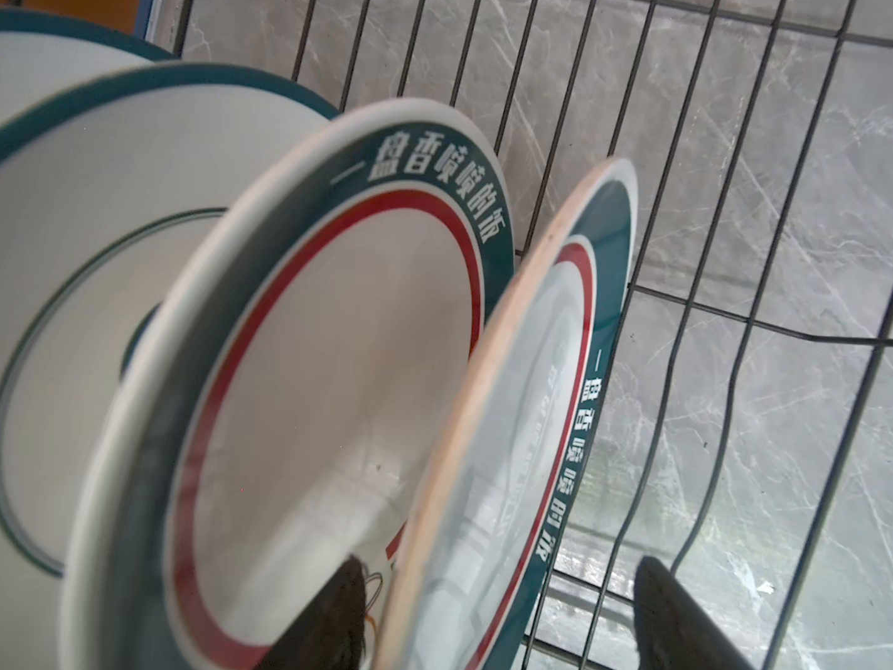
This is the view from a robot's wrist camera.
which way should the gripper go, right or left, to give the dish rack at 710,10 more room?
Answer: left
If we drive the gripper forward 20 inches, do the fingertips go past the point where they'd be even with the dish rack at 710,10? (yes/no)
Answer: yes
